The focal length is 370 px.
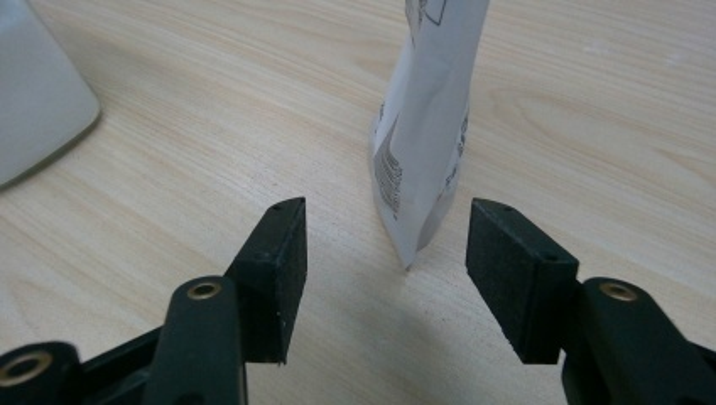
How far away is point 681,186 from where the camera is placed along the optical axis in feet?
0.53

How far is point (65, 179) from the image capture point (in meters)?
0.16

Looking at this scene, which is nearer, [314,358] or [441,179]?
[441,179]

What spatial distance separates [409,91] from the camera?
0.09 meters

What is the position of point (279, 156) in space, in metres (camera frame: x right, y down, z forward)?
(-0.035, -0.021, 0.167)

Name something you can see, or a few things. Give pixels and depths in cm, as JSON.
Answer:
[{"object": "pouch", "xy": [431, 127], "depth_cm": 8.8}, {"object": "container", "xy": [32, 102], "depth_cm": 14.8}]

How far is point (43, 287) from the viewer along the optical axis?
0.13 m

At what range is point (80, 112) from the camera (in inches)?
6.57

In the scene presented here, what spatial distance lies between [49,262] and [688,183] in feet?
0.87

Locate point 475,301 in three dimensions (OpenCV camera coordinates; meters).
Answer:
(0.042, 0.035, 0.131)

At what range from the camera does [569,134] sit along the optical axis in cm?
17.8

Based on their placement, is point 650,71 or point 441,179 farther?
point 650,71

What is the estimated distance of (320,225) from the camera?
0.15 metres

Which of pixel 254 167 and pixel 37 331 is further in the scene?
pixel 254 167

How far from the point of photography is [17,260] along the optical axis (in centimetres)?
13.6

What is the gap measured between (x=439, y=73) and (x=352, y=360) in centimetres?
9.1

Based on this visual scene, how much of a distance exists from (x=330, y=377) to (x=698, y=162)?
0.19 m

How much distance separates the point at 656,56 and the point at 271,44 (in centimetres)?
22.7
